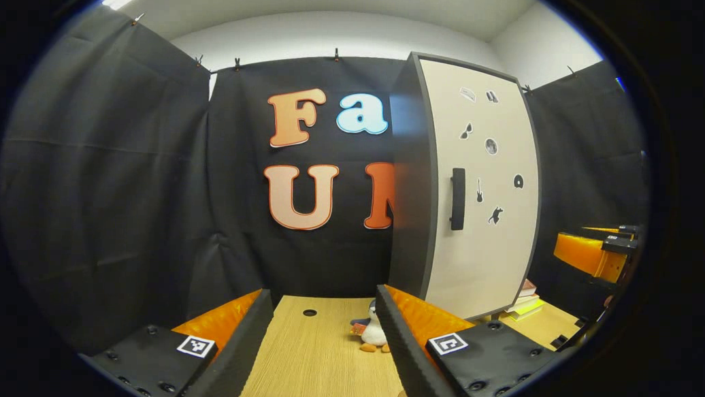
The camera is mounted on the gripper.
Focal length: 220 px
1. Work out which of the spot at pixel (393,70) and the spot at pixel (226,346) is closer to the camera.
spot at pixel (226,346)
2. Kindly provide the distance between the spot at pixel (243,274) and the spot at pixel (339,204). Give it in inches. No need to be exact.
24
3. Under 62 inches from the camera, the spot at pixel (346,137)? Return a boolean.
True
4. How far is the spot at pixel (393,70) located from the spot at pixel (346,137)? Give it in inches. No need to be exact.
22
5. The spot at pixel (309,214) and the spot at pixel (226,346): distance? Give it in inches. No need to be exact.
35
